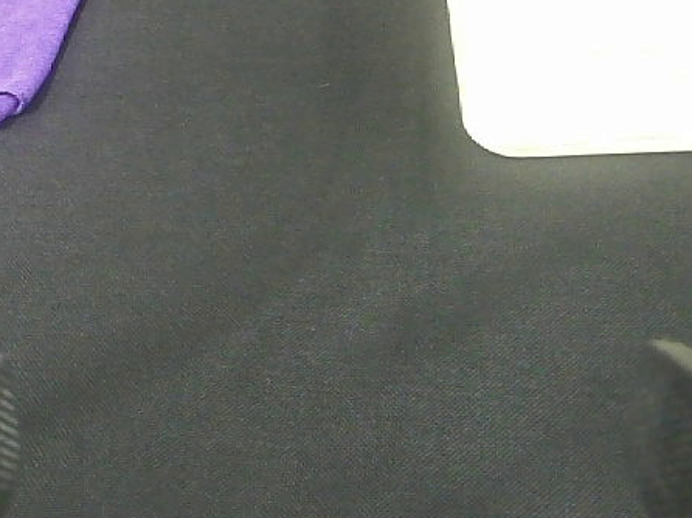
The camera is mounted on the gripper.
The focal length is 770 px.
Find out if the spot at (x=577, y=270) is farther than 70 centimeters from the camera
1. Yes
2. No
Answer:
2.
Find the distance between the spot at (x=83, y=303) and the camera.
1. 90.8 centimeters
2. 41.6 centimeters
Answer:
2.
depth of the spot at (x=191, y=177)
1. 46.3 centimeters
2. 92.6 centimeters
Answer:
1.
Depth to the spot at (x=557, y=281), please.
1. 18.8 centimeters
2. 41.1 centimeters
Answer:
2.
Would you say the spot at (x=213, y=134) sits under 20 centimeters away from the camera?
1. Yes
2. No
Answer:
2.
